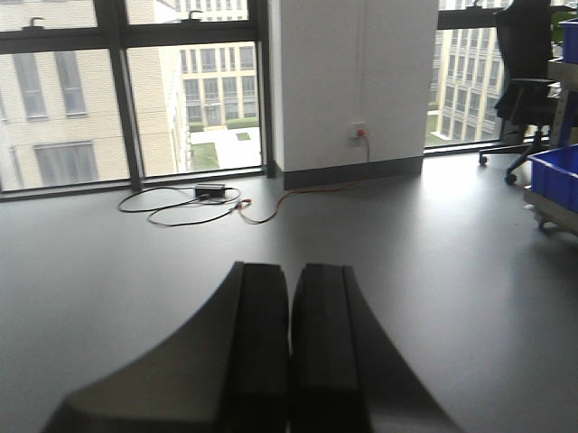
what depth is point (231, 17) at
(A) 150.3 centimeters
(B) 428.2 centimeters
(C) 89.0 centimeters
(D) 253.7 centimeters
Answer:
D
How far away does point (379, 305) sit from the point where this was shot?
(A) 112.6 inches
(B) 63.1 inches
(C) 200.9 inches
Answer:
B
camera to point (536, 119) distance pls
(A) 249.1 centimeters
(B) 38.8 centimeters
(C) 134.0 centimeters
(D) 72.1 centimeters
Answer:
A
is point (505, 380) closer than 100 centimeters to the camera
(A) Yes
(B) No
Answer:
B
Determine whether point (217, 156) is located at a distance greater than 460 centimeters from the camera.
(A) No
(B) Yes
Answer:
A
